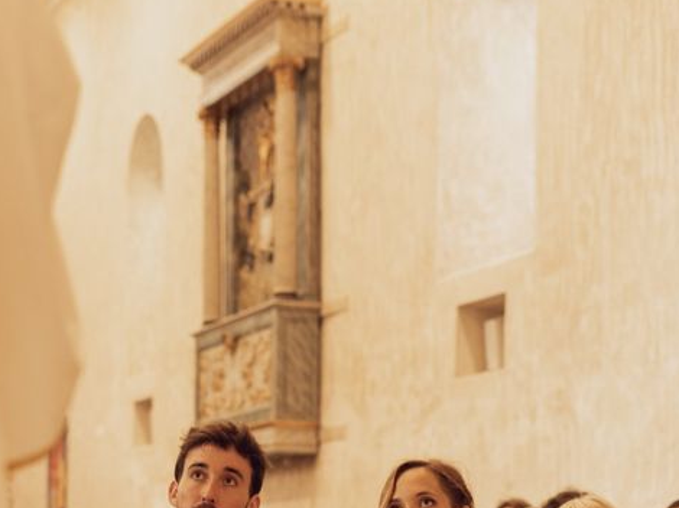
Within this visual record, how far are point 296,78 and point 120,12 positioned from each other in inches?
344

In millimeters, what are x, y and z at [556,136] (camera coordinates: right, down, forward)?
(1749, -947, 15242)

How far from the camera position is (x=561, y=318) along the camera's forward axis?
1491 cm

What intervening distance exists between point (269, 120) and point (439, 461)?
1411 centimetres

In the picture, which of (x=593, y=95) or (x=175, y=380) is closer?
(x=593, y=95)

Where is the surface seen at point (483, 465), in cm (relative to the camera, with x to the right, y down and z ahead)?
(121, 178, 1594)

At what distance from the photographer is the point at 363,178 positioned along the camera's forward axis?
1882cm

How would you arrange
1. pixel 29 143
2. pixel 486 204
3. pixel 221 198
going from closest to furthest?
1. pixel 29 143
2. pixel 486 204
3. pixel 221 198

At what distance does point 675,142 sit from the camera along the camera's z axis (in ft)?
44.6

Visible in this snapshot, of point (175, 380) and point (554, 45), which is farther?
point (175, 380)

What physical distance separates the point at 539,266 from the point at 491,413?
1.41 metres

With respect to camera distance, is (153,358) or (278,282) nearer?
(278,282)

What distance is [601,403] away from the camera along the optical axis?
46.6 feet

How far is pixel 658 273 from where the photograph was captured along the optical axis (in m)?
13.6

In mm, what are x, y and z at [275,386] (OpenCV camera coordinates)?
(-653, 1343, 19279)

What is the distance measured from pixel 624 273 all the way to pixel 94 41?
55.9ft

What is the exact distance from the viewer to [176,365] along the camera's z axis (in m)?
24.3

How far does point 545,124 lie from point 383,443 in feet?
13.0

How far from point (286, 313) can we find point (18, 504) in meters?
13.3

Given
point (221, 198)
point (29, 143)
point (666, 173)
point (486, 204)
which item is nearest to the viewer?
point (29, 143)

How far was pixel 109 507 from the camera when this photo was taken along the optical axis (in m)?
27.0

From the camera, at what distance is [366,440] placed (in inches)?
722

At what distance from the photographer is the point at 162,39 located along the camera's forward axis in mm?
25974
